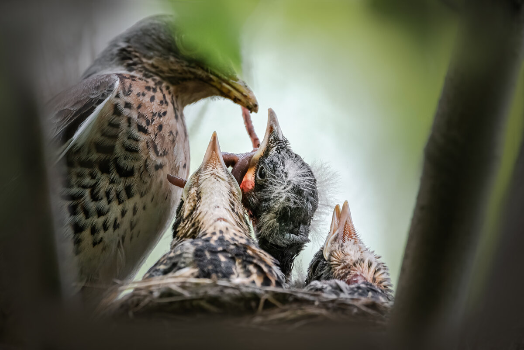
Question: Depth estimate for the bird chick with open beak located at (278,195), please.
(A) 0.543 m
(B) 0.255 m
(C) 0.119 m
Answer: B

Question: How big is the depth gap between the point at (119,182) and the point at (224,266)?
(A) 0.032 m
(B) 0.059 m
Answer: A

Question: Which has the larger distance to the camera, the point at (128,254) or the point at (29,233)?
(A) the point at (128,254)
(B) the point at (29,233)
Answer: A

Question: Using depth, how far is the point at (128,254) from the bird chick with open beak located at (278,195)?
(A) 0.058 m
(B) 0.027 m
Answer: A

